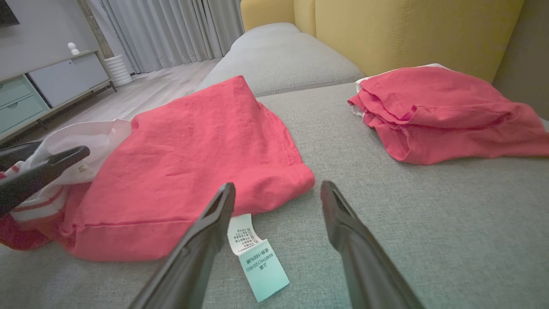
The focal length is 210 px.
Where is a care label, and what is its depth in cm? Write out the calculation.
Position in the image: (252, 249)
Edges: (236, 216), (274, 293)
Size in the image = sqrt((274 - 236)**2 + (293 - 216)**2) = 86 px
Actual size ~ 6.0 cm
Depth = focal length * actual size / size in the image = 210 * 6.0 / 86 = 14.7 cm
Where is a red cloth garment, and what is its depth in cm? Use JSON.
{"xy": [443, 118], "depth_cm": 18.5}
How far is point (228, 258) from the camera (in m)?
0.17
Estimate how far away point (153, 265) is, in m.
0.17
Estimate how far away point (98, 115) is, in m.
1.92
